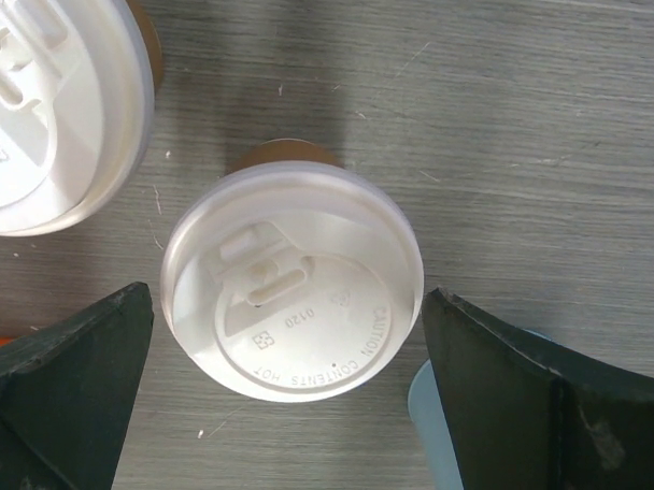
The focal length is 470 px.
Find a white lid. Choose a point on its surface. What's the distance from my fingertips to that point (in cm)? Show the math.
Where the fingertips would meet: at (286, 294), depth ≈ 14.9 cm
White lid: at (293, 272), depth ≈ 14.3 cm
Forward = object depth - fingertip depth = 14.3 - 14.9 = -0.6 cm
Right of the fingertips ≈ 0.2 cm
Down from the fingertips ≈ -0.7 cm
Straight-line distance = √(forward² + right² + down²) = √((-0.6)² + 0.2² + (-0.7)²) = 0.9 cm
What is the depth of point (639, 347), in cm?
29.5
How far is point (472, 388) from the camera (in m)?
0.107
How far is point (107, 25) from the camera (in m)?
0.113
